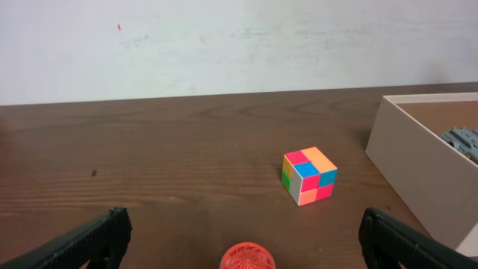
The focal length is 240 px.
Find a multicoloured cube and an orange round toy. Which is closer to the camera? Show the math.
Multicoloured cube: pixel (309, 171), depth ≈ 29.1 cm
Orange round toy: pixel (246, 256), depth ≈ 22.9 cm
Comparison: 22.9 < 29.1
Answer: orange round toy
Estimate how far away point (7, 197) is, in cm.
33.3
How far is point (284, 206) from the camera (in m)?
0.31
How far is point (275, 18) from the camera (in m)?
0.53
